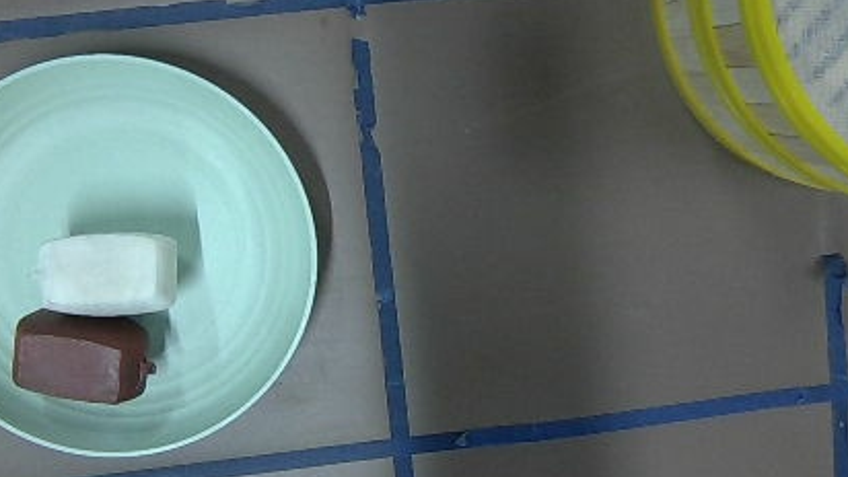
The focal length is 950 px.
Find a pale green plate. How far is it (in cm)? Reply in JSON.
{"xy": [89, 142], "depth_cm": 48.0}
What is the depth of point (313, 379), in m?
0.505
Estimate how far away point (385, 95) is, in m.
0.490
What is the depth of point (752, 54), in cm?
38.3
